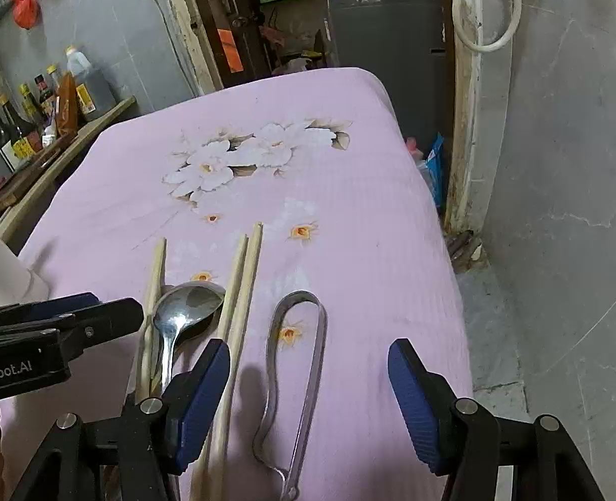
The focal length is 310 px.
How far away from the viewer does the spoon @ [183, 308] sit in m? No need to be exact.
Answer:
0.16m.
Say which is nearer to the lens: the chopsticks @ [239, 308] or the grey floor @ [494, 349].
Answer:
The chopsticks.
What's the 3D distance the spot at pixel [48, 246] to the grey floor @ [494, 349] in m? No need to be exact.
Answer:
1.06m.
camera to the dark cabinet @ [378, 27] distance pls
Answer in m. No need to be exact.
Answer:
0.87m.
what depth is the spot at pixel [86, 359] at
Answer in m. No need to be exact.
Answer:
0.15m.
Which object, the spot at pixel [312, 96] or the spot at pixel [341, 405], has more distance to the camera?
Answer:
The spot at pixel [312, 96].
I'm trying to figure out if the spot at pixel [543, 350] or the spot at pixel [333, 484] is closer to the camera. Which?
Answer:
The spot at pixel [333, 484].
